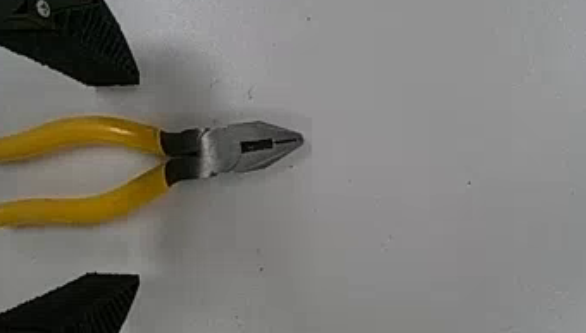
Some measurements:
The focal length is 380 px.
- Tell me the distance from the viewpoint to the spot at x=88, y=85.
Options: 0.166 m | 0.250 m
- 0.166 m
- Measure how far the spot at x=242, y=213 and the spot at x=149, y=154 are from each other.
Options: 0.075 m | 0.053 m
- 0.053 m
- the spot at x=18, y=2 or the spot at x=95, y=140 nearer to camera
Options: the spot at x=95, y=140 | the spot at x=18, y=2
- the spot at x=18, y=2
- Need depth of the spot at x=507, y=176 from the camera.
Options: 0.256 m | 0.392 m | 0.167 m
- 0.167 m
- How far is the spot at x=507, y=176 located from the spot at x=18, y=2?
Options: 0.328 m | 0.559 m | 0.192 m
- 0.192 m
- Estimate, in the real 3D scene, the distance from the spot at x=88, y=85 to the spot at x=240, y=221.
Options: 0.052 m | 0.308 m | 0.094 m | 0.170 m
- 0.094 m
